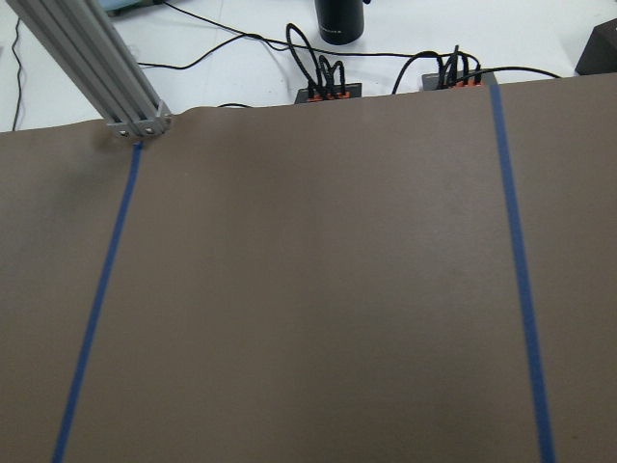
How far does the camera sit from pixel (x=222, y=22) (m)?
0.767 meters
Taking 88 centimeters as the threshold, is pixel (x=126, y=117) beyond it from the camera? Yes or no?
No
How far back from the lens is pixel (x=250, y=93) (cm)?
68.0 centimeters
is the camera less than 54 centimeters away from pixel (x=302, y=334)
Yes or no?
Yes
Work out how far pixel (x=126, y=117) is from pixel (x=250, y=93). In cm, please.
23.0 centimeters
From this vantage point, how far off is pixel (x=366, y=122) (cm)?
48.3 centimeters
